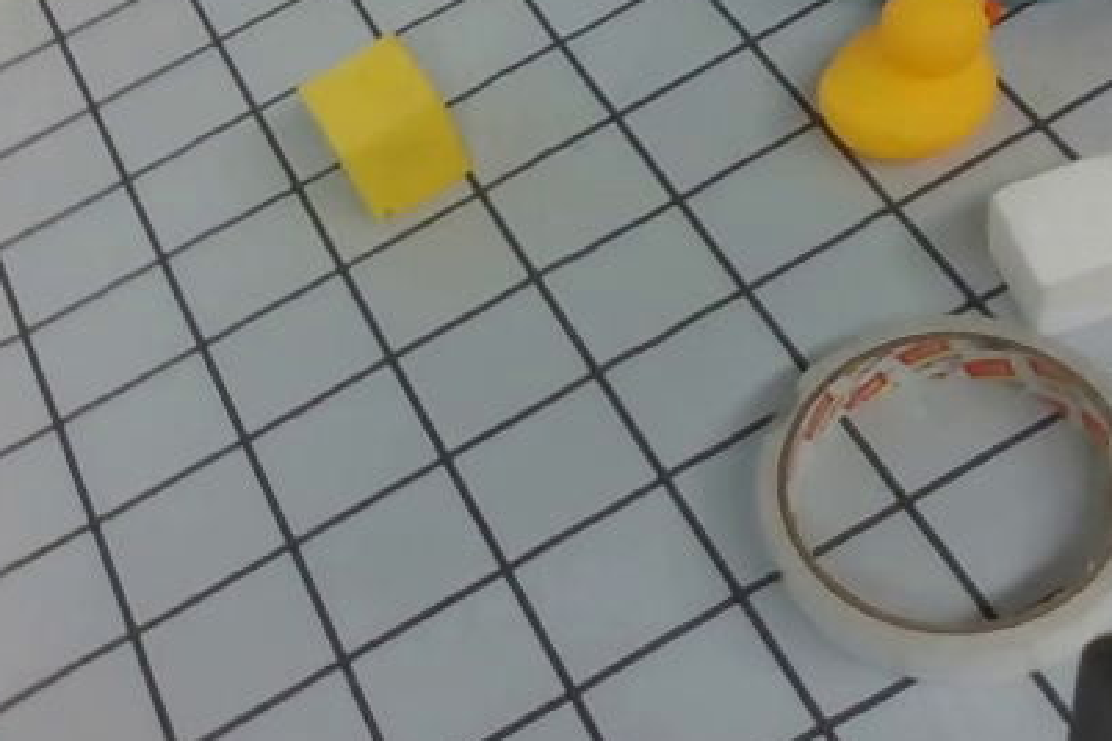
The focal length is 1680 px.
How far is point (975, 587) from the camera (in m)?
0.41
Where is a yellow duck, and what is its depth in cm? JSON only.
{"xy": [911, 89], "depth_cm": 47.6}
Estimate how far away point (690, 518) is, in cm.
44.1
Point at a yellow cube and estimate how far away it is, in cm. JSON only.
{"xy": [388, 125], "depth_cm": 49.9}
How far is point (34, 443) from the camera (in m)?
0.51
